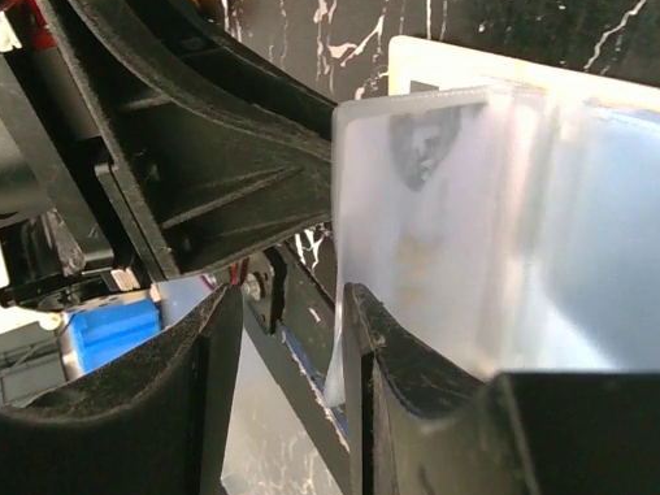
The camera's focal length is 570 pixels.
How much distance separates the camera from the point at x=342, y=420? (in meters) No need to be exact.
0.33
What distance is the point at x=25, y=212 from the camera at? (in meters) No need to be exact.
0.19
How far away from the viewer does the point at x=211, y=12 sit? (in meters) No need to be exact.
0.35
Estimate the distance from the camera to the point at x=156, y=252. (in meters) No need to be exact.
0.18
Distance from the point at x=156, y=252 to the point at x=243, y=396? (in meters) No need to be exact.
0.37
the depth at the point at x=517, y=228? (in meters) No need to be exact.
0.17
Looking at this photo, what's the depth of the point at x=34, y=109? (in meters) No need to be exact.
0.14
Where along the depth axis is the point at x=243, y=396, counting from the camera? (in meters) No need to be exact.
0.52
